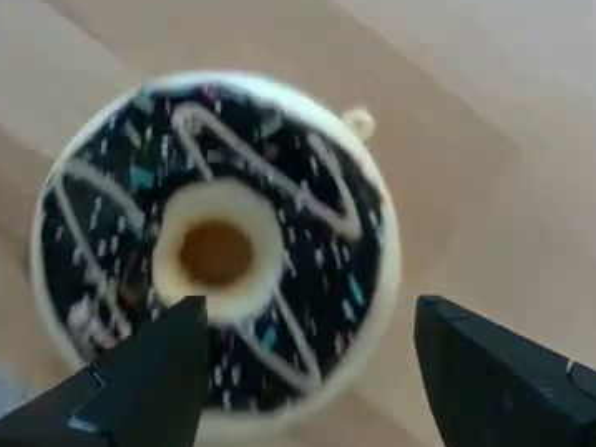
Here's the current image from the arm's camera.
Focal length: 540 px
**Tell me which of point (234, 52) and point (500, 336) is more distant from the lens.**
I'd go with point (234, 52).

**Tell me which of point (151, 401) and point (261, 10) is more distant from the lens.**
I'd go with point (261, 10).

**Tell me which of point (175, 263) and point (107, 429) is more distant from the lens.**
I'd go with point (175, 263).

**What's the distance from my viewpoint to point (48, 52)?**
14.1 cm.

